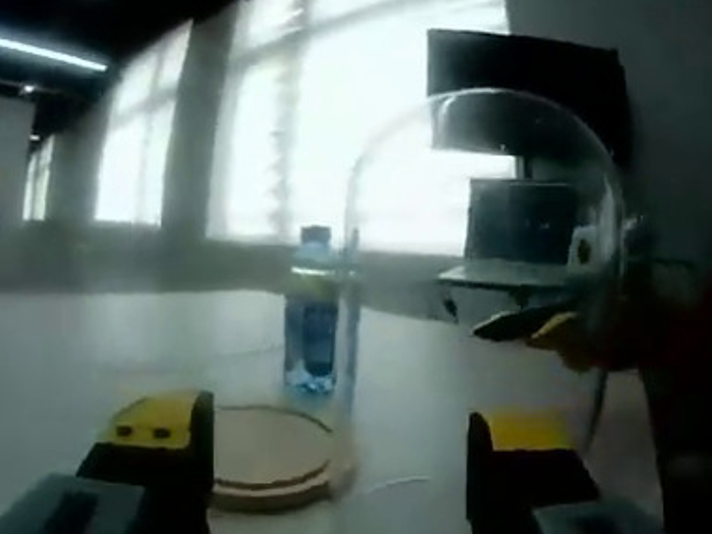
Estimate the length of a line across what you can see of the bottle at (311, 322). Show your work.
Actual size ~ 21.5 cm
Edges: (311, 227), (311, 394)
Size in the image = 394 - 227 = 167 px
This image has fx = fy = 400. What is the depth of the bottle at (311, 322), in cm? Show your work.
Distance from the camera = focal length * actual size / size in the image = 400 * 21.5 / 167 = 51.5 cm
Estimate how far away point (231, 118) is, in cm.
230.2
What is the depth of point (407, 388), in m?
0.537
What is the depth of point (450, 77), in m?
1.009
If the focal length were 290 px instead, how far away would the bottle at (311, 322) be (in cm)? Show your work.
Distance from the camera = focal length * actual size / size in the image = 290 * 21.5 / 167 = 37.3 cm
